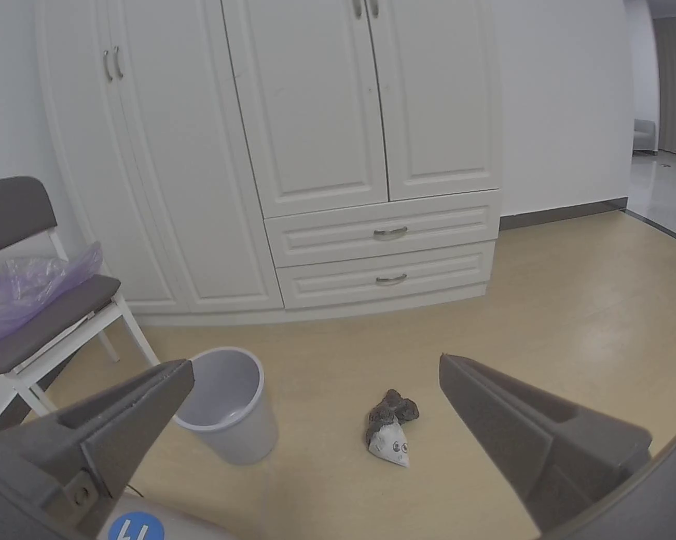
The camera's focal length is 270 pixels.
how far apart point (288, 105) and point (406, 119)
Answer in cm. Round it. Straight line: 34 centimeters.
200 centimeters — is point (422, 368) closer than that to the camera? Yes.
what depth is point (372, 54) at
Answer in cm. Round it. It's 59 centimeters away.
